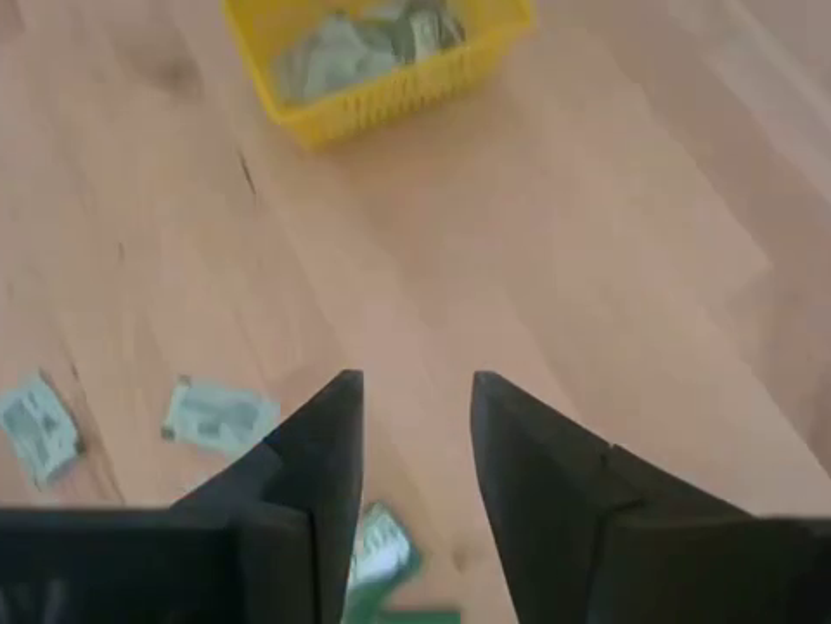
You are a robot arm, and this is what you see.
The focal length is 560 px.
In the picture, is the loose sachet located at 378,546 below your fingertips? Yes.
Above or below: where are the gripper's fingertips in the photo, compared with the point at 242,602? The gripper's fingertips appear above the point at 242,602 in the photo.
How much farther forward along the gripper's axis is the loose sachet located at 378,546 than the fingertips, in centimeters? It's 12.4 centimeters.
